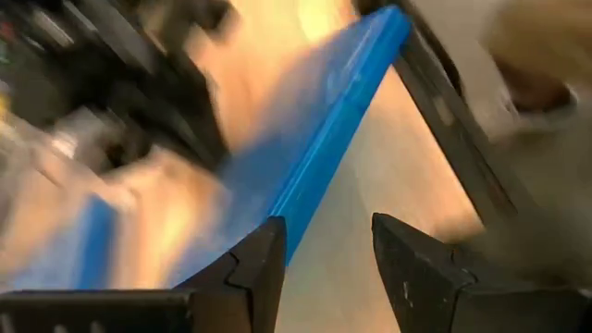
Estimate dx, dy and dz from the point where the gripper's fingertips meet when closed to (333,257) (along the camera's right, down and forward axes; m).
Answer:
(0.007, 0.025, 0.041)

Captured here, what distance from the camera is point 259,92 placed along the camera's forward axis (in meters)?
0.230

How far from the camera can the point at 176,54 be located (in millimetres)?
196

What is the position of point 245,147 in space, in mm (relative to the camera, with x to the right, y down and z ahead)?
(-37, -16, 209)

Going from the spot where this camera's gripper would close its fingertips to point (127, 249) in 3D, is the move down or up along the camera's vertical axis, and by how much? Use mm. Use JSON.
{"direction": "down", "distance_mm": 56}

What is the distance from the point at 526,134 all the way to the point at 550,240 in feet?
0.141

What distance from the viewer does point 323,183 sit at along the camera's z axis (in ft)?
0.449

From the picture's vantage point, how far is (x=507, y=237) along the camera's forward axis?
0.109m

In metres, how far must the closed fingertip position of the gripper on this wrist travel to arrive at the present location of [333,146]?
0.042

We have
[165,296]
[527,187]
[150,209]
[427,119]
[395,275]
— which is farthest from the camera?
[150,209]

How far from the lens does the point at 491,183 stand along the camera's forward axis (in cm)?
12.0

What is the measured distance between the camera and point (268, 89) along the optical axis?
225 millimetres

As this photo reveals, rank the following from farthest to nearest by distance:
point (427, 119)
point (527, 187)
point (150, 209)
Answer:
point (150, 209) → point (427, 119) → point (527, 187)

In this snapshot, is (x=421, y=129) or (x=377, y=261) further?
(x=421, y=129)

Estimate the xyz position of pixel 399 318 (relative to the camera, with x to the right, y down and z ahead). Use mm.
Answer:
(29, 43, 86)

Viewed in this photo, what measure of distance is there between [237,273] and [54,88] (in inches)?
6.95

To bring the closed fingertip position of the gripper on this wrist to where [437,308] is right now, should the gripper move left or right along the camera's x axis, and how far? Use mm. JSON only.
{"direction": "right", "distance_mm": 21}

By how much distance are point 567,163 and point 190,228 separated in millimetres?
225

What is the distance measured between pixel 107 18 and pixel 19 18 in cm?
3.9

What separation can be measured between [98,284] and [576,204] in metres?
0.329

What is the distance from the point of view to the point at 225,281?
6.0 centimetres

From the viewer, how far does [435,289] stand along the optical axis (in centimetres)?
6.6

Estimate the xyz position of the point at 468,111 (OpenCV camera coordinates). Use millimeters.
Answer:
(77, -27, 135)

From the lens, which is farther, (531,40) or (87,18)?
(87,18)

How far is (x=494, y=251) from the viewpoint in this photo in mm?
110

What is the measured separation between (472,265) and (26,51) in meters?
0.221

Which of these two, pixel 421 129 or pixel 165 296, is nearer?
pixel 165 296
